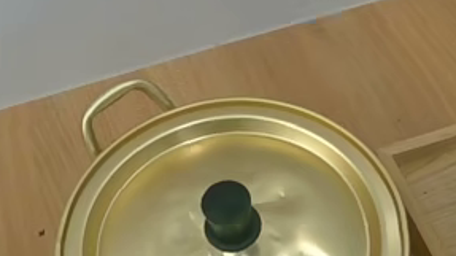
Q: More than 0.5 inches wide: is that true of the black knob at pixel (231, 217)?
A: yes
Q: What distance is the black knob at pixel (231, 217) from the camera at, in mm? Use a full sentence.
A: Looking through the camera, the black knob at pixel (231, 217) is about 274 millimetres away.
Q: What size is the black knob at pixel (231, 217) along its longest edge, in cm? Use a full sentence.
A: Physically, the black knob at pixel (231, 217) is about 3.4 centimetres in length.
